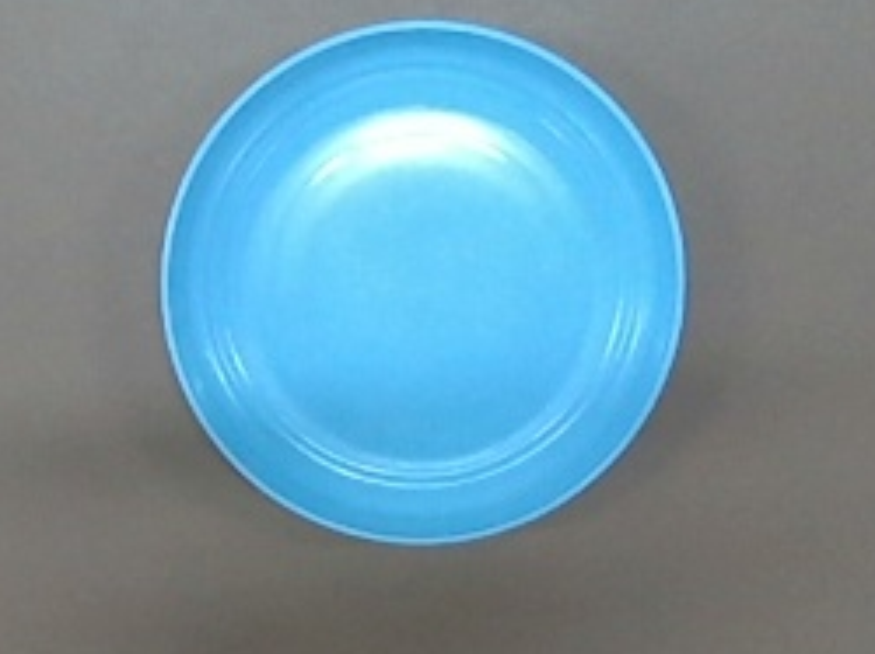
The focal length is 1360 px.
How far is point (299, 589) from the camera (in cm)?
56.6
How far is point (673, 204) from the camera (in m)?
0.525
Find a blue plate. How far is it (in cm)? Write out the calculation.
Pixel: (421, 257)
Endpoints: (162, 281), (684, 281)
Span in pixels = 684 - 162 = 522 px
Actual span ≈ 19.6 cm
Depth = focal length · actual span / span in pixels = 1360 · 19.6 / 522 = 51.1 cm
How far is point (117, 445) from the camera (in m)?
0.552
